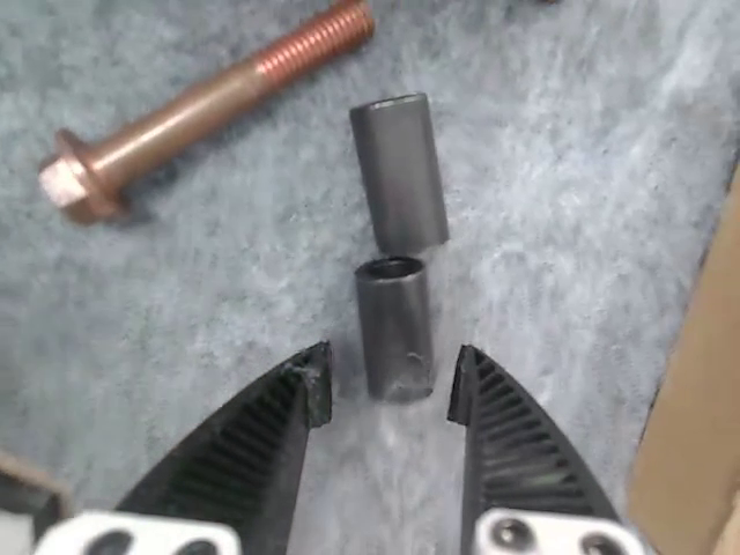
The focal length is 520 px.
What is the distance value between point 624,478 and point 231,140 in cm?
16.5

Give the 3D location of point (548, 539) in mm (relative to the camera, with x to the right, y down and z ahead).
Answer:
(24, 38, 75)

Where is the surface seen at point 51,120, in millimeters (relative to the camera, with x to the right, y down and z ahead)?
(-75, -36, 119)

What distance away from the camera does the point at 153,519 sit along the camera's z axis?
0.075 meters

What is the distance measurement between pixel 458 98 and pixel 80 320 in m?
0.111

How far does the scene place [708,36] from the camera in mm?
147

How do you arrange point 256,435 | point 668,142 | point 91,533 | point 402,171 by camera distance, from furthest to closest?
1. point 668,142
2. point 402,171
3. point 256,435
4. point 91,533

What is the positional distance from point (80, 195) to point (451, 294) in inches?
3.76

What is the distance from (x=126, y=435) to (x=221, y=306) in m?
0.044

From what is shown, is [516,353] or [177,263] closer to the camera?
[177,263]

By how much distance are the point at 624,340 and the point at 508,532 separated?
0.109 meters

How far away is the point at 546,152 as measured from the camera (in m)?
0.144

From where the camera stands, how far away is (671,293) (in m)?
0.165

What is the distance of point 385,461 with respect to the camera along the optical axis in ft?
0.514

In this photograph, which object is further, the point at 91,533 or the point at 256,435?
the point at 256,435

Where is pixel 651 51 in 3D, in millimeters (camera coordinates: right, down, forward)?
(74, -62, 144)

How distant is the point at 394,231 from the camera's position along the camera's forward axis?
0.436 feet

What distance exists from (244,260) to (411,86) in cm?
6.2

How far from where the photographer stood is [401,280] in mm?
129

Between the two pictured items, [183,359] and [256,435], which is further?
[183,359]

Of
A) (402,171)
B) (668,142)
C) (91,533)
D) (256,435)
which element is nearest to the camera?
(91,533)

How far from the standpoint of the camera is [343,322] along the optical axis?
0.144 metres

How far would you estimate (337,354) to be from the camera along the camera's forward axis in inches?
5.80
